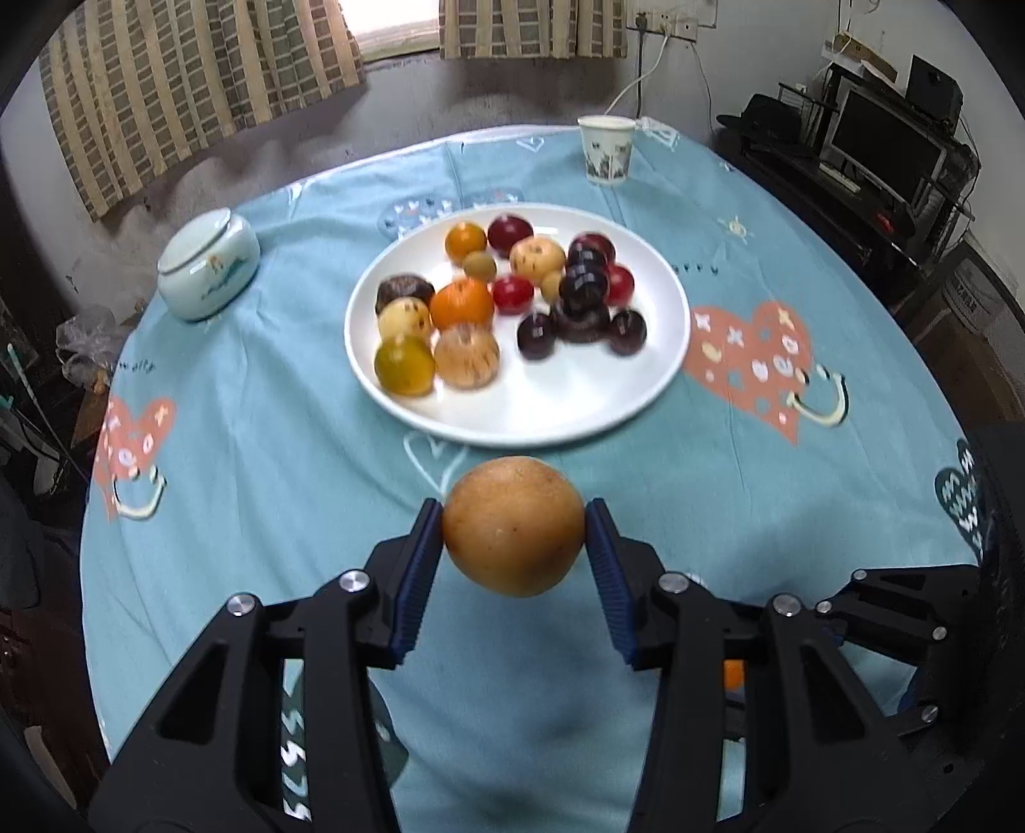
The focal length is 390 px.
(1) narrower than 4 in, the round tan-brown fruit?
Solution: yes
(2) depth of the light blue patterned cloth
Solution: approximately 9.7 in
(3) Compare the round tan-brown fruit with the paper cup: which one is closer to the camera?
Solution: the round tan-brown fruit
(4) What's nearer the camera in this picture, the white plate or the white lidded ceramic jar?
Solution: the white plate
